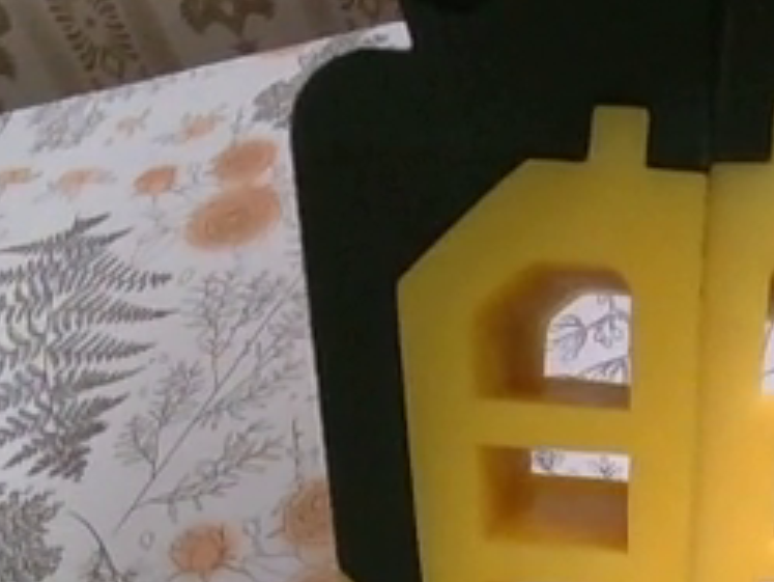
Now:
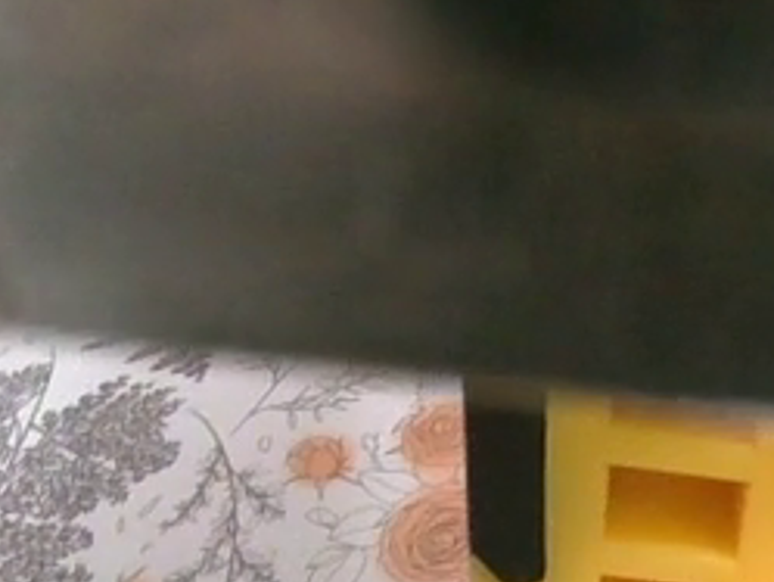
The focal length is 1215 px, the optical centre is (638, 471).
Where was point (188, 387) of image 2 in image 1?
[66, 488]
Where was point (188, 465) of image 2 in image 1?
[71, 570]
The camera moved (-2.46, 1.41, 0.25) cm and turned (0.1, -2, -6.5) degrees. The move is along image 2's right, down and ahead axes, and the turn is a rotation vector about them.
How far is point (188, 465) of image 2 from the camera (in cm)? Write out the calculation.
In image 1: (71, 570)
Lens distortion: small
With the camera's turn undone = (71, 570) rotated by (-0.1, 2, 6.5) degrees = (114, 509)
Shift in x = 114 - 188 = -74 px
Pixels from centre = 114 - 638 = -524 px
Depth = (focal length * move right - pixels from centre * move ahead) / shift = (1215 * (-2.46) - (-524) * 0.25) / (-74) = (-2988.9 - (-131)) / (-74) = -2857.9 / (-74) = 38.6 cm
